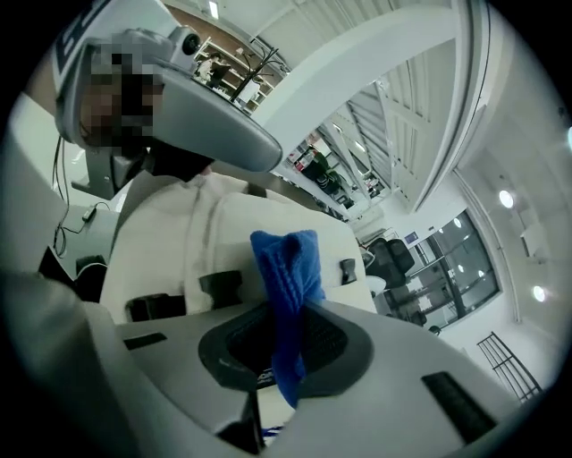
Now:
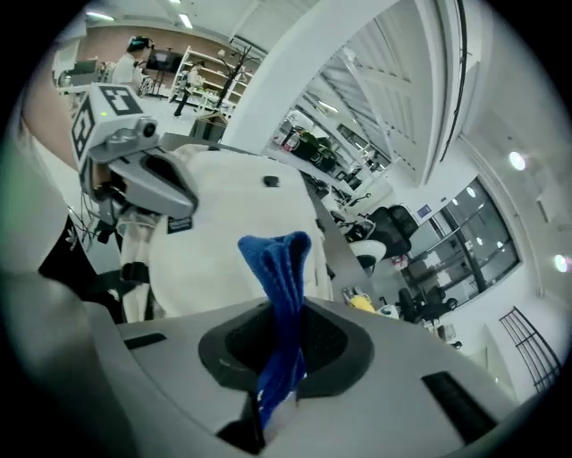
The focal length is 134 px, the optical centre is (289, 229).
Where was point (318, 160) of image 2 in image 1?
[324, 182]
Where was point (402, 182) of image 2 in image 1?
[394, 209]
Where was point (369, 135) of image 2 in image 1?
[373, 162]
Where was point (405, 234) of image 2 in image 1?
[400, 267]
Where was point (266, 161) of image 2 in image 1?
[328, 221]
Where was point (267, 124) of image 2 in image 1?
[289, 141]
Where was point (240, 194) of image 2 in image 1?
hidden
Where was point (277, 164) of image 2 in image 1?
[337, 224]
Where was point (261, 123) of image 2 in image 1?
[283, 139]
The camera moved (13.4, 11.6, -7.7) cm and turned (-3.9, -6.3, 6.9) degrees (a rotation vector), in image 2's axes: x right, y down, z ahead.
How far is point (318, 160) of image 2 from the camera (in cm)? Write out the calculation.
Match in image 1: (324, 182)
Lens distortion: too large to triangulate
Estimated depth ≈ 137.9 cm
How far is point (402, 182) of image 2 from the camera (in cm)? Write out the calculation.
Match in image 1: (394, 209)
Lens distortion: too large to triangulate
Estimated depth ≈ 387.2 cm
